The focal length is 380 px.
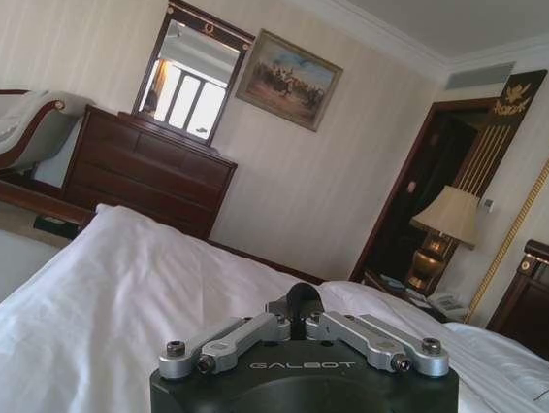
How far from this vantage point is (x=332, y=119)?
353.5 cm

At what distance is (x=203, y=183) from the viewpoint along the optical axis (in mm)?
2967

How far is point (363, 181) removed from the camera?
3719 millimetres

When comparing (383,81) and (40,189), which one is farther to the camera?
(383,81)

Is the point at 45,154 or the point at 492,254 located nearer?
the point at 492,254

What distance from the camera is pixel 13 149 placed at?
241.9 cm

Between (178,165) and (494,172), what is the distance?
224.2cm

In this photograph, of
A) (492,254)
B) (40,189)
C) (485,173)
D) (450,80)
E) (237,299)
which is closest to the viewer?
(237,299)

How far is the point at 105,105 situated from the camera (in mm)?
3137

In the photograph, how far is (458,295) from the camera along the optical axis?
249.6 centimetres

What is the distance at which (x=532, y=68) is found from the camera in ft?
8.701

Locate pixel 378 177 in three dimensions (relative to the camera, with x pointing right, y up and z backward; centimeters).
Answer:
(101.5, 28.1, -374.3)

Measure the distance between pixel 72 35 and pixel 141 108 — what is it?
2.399 feet

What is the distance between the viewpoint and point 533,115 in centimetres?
249.6

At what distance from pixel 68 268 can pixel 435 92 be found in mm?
3611

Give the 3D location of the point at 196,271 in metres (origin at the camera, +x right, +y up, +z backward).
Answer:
(-0.246, -0.206, -1.198)

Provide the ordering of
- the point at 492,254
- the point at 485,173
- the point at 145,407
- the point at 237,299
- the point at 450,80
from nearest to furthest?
1. the point at 145,407
2. the point at 237,299
3. the point at 492,254
4. the point at 485,173
5. the point at 450,80

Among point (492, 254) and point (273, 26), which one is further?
point (273, 26)

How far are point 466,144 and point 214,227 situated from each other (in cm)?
234.9

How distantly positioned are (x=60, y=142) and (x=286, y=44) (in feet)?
6.498

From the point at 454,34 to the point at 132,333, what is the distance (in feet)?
10.955

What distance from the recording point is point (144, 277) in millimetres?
1027

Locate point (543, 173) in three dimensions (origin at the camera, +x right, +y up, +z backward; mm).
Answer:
(1580, 193, -2251)
